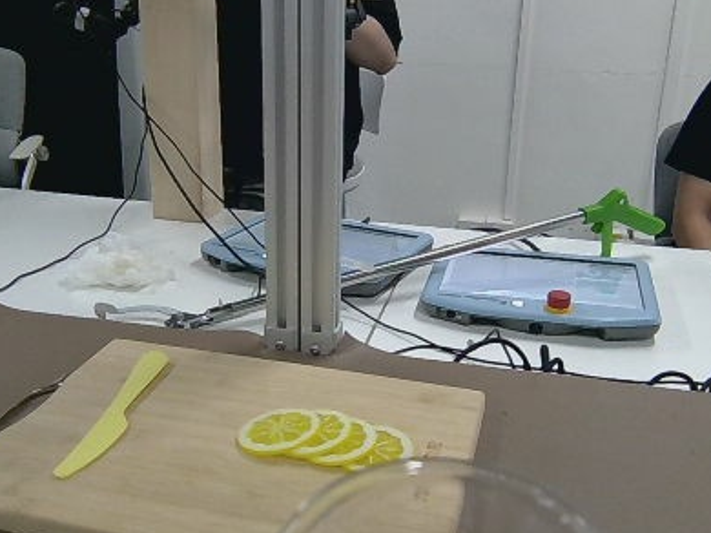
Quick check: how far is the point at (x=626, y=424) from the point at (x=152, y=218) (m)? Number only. 1.0
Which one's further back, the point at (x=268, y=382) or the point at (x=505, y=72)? point at (x=505, y=72)
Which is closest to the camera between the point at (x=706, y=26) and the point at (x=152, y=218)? point at (x=152, y=218)
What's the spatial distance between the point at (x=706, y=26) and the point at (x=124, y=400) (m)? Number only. 2.2
